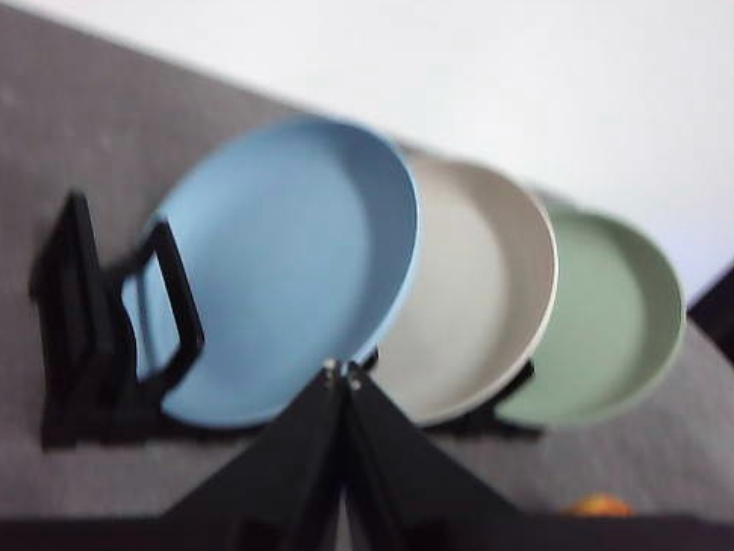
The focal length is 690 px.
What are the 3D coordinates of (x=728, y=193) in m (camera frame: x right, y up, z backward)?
(0.599, 0.138, -1.166)

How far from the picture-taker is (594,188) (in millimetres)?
1096

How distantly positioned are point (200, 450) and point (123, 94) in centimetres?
40.4

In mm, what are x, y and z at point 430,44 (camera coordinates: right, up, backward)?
(79, 289, -852)

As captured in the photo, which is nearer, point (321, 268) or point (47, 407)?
point (47, 407)

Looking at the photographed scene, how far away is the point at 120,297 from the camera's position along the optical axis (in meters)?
0.413

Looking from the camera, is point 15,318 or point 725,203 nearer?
point 15,318

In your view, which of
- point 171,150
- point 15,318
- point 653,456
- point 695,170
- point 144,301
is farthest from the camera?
point 695,170

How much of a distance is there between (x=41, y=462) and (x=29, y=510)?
0.026 m

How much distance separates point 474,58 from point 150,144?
0.456 m

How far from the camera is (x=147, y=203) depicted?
0.549 meters

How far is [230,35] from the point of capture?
0.778 metres

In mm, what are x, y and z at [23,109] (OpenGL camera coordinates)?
(-280, 135, -548)

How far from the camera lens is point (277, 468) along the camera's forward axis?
91 millimetres

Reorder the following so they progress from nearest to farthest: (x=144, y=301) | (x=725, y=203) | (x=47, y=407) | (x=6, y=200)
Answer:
1. (x=47, y=407)
2. (x=144, y=301)
3. (x=6, y=200)
4. (x=725, y=203)

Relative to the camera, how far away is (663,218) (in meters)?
1.176

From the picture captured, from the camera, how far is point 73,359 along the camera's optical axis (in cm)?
34.0

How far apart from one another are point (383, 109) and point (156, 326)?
1.846 feet

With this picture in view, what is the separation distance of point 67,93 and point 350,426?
1.942 feet

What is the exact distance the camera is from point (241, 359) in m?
0.394

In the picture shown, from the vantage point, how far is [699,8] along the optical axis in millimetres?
897

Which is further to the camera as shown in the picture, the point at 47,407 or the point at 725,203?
the point at 725,203

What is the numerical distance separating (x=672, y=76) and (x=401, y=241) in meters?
0.758
